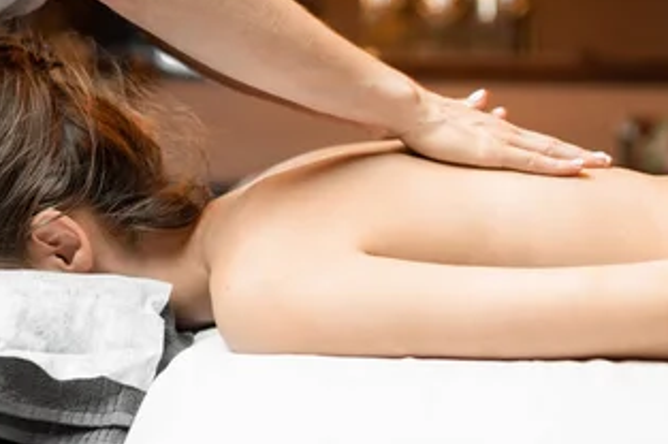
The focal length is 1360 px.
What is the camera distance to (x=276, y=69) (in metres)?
1.20

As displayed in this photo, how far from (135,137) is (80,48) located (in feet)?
0.63

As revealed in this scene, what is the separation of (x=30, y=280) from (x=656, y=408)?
573 millimetres

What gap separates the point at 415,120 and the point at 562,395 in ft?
1.41

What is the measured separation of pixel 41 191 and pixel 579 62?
344cm

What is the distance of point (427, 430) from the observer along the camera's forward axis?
91 cm

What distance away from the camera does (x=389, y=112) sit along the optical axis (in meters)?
1.31

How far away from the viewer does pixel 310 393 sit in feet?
3.19

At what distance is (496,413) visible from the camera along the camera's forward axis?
0.93 metres

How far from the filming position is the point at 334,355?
112 cm

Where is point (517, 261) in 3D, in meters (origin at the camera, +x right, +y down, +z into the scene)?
(0.17, 0.04, 1.28)

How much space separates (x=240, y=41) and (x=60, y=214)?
31cm

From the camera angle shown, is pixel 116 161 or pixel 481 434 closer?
pixel 481 434

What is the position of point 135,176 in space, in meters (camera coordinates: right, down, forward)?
(-0.21, -0.05, 1.41)

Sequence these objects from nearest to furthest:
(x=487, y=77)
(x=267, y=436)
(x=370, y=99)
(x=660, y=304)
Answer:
(x=267, y=436) < (x=660, y=304) < (x=370, y=99) < (x=487, y=77)

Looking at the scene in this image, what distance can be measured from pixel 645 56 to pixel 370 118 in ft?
11.5

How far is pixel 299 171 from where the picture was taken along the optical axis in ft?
4.36

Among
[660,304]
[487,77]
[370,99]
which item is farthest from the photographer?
[487,77]

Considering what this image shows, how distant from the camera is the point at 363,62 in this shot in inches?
50.0

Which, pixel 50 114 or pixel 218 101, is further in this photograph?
pixel 218 101

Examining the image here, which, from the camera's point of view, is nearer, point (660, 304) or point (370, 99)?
point (660, 304)

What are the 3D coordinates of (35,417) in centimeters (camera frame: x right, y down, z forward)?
(-24, 16, 111)

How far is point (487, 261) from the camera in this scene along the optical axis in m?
1.27
